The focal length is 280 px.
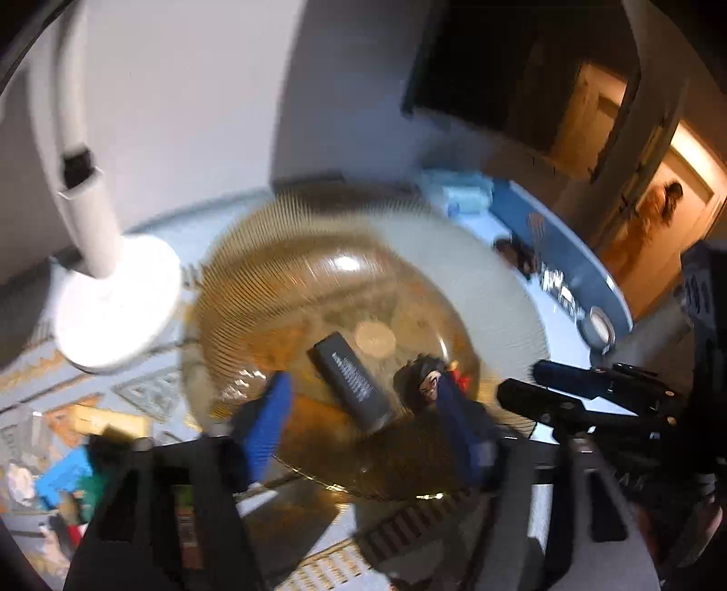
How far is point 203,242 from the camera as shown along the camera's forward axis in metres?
0.268

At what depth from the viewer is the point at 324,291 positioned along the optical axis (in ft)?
0.859

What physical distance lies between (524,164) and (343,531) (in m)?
0.820

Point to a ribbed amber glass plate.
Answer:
(291, 236)

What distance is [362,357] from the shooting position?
232 millimetres

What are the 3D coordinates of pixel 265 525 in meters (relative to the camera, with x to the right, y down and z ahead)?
(-0.062, 0.145, 0.131)

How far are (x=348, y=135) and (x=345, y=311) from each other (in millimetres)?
237

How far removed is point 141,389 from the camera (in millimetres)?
161

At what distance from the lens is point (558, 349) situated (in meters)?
0.309

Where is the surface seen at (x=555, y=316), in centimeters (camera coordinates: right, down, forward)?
(29.8, 2.0, 35.2)

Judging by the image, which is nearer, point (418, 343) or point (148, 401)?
point (148, 401)

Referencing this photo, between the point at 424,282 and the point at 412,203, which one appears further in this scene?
the point at 424,282

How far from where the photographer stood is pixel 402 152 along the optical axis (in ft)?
1.270

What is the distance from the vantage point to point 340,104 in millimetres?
276

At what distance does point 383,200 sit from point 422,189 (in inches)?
7.62

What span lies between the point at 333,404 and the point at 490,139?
55.7 centimetres

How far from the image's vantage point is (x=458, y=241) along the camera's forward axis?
0.281 m

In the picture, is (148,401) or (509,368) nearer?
(148,401)
